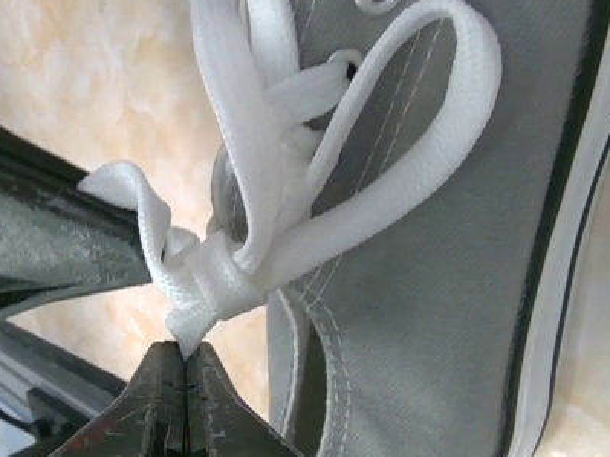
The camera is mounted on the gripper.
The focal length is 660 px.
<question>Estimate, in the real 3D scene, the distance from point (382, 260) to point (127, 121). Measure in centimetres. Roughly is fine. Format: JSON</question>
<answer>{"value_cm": 18}</answer>
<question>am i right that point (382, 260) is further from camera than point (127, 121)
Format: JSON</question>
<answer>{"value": false}</answer>
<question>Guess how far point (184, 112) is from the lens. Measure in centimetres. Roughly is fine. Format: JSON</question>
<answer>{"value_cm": 26}</answer>
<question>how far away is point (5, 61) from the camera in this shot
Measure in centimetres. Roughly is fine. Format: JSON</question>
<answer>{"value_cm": 37}</answer>
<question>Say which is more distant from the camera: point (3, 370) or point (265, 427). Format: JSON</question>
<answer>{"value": "point (3, 370)"}</answer>
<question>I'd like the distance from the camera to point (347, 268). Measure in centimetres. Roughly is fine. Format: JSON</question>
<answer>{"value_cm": 15}</answer>
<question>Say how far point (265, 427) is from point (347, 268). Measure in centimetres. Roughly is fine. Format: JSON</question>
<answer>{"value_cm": 6}</answer>
